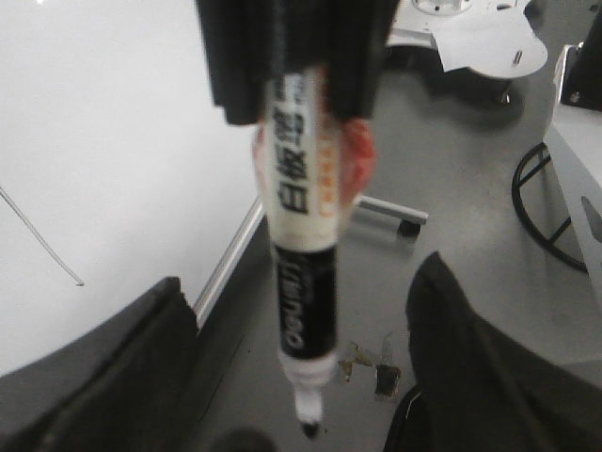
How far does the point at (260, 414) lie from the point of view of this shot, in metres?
1.011 metres.
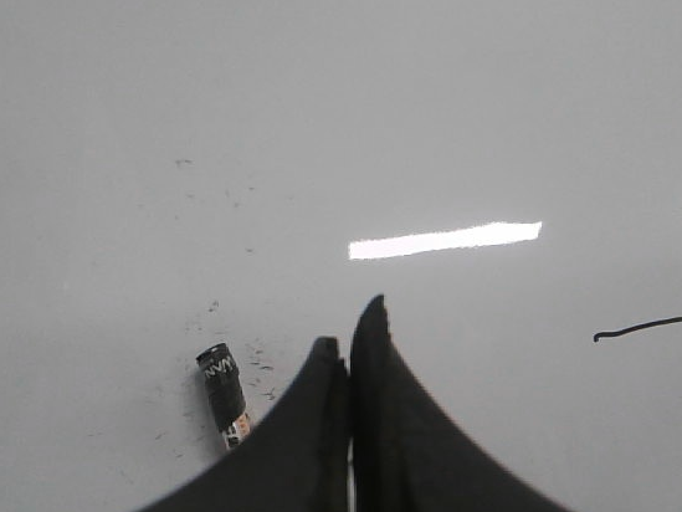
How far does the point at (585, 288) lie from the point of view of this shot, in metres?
0.399 metres.
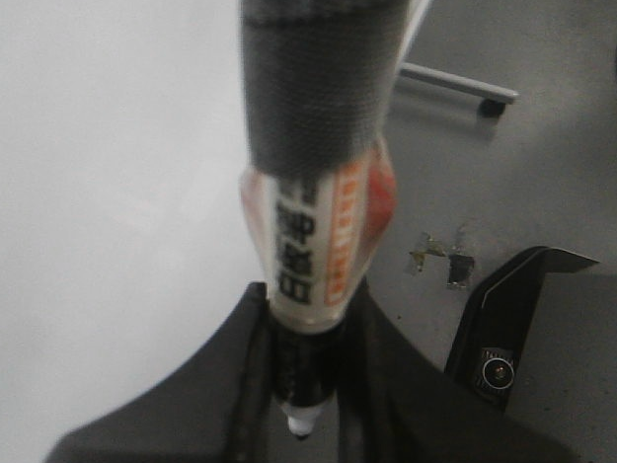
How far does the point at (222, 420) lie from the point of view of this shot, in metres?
0.063 metres.
